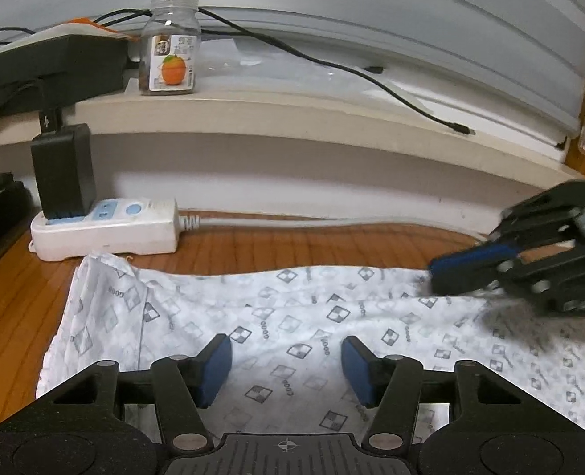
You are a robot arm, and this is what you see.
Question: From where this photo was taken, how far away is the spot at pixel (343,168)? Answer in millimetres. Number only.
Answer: 307

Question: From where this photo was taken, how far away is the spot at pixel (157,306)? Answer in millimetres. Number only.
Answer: 153

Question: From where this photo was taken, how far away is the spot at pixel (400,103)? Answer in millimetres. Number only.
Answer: 307

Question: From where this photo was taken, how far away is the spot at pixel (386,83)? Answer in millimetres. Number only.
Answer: 344

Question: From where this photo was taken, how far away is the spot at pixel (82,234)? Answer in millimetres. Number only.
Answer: 210

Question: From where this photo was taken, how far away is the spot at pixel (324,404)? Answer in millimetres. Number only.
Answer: 124

